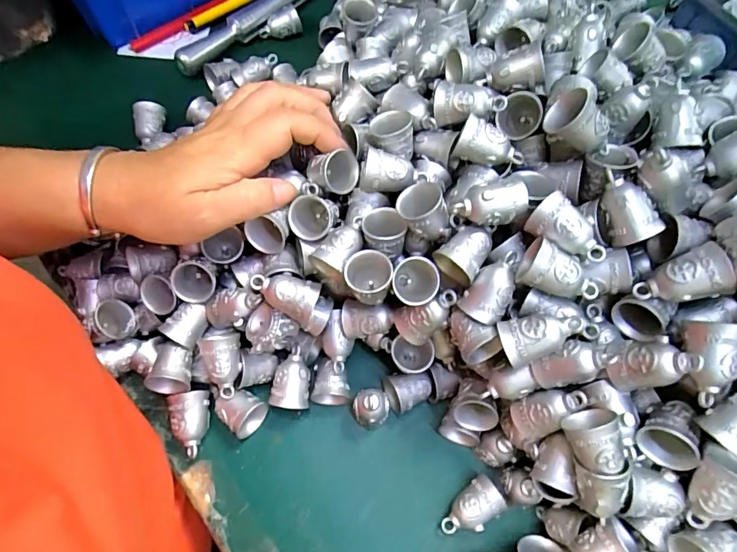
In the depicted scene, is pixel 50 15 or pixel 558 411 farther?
pixel 50 15

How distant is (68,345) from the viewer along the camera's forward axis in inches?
8.87

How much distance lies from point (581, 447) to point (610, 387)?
0.035 metres

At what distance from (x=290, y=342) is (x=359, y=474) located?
91mm

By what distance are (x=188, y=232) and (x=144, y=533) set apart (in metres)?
0.148

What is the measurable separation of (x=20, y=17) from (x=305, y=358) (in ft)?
1.305

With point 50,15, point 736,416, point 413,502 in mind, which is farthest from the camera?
point 50,15

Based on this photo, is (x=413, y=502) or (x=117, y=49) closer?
(x=413, y=502)

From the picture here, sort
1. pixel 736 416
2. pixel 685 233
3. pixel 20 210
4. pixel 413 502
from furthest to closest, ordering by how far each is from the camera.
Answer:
1. pixel 413 502
2. pixel 20 210
3. pixel 685 233
4. pixel 736 416

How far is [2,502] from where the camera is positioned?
173mm

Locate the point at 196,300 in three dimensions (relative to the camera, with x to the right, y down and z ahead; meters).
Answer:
(-0.103, 0.015, 0.285)

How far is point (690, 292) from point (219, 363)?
0.789 feet

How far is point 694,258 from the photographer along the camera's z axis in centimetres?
21.2

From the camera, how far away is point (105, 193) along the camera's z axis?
243mm

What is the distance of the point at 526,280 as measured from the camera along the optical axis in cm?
22.7

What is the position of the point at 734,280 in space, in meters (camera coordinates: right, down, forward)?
(0.157, 0.002, 0.204)

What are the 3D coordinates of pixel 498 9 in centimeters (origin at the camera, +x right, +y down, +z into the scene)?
(8.3, -17.0, 30.3)

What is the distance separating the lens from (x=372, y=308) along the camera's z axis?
27.6 centimetres

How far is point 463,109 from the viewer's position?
258 millimetres

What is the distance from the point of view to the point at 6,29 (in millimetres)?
409

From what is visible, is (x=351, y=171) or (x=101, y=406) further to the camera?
(x=351, y=171)

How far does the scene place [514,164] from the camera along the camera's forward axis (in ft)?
0.841

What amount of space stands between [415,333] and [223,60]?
0.285 metres
